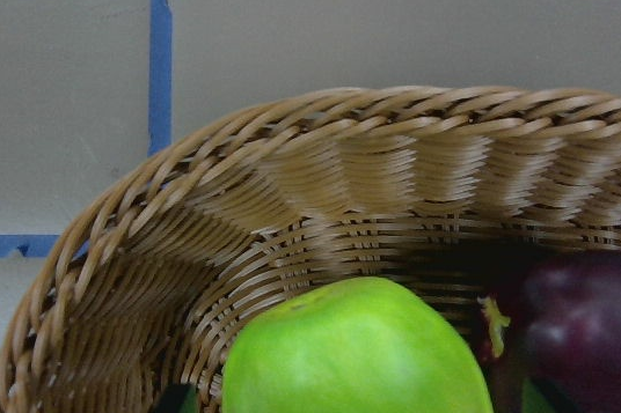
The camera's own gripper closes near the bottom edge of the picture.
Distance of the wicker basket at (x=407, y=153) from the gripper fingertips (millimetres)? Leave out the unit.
78
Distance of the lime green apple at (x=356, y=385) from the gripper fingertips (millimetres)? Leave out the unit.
16
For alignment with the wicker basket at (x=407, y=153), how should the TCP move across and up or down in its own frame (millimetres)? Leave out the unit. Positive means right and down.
[18, -72]
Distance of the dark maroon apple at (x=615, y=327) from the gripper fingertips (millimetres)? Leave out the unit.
78
